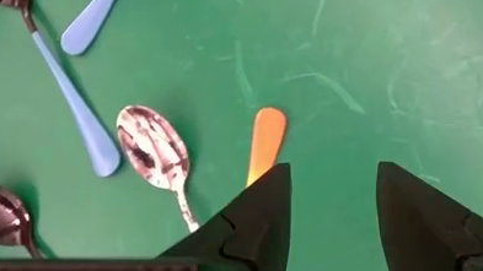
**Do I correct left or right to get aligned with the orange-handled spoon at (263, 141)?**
left

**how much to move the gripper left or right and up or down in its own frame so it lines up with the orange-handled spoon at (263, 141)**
1.0 in to the left, then 1.5 in down

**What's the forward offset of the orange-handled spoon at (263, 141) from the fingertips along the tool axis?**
4.3 in

